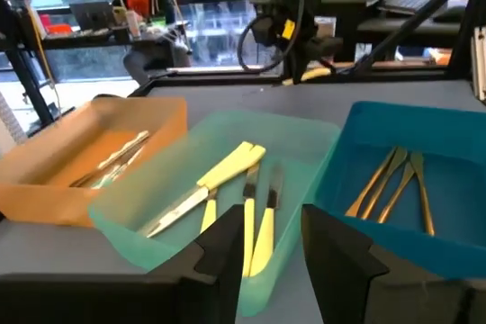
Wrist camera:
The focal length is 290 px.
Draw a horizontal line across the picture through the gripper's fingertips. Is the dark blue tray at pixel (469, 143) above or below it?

Above

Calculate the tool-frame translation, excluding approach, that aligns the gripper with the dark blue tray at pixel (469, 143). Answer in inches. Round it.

right 12, then down 2

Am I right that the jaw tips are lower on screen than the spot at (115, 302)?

No

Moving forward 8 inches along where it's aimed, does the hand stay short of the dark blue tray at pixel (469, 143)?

Yes

